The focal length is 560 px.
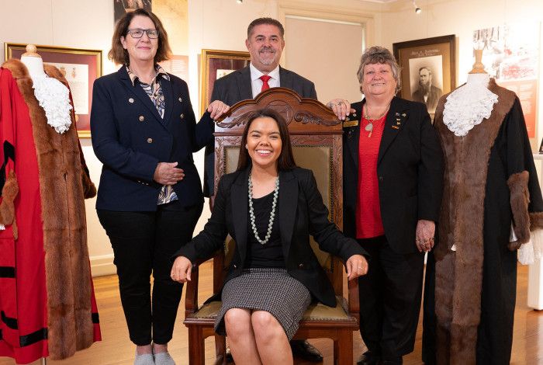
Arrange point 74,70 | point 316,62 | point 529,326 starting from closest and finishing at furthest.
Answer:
point 529,326 < point 74,70 < point 316,62

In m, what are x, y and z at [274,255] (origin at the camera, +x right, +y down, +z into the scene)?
(0.02, 0.32, 2.47)

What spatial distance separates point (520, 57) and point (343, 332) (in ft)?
12.5

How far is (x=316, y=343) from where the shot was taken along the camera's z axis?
3383 millimetres

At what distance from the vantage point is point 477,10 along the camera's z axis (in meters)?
5.44

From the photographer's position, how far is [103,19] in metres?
4.78

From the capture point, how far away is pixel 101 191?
2633mm

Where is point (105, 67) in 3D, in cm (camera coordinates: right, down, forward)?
(-143, -98, 483)

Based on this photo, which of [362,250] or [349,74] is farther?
[349,74]

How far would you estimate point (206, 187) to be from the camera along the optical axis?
312cm

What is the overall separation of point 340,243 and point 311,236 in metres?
0.36

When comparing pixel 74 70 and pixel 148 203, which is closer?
pixel 148 203

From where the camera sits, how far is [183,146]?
2719 mm

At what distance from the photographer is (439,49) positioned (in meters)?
5.75

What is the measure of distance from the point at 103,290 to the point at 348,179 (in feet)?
8.75

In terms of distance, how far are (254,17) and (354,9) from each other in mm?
1305

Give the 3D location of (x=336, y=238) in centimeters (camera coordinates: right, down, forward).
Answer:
(28, 24, 246)

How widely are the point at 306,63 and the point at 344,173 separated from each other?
3505 mm

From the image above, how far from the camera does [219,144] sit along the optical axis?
2.80 metres

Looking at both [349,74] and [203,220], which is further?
[349,74]

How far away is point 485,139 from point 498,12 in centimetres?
319

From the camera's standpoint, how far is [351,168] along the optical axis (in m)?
2.75

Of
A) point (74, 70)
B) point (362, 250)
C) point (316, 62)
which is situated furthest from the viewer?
point (316, 62)
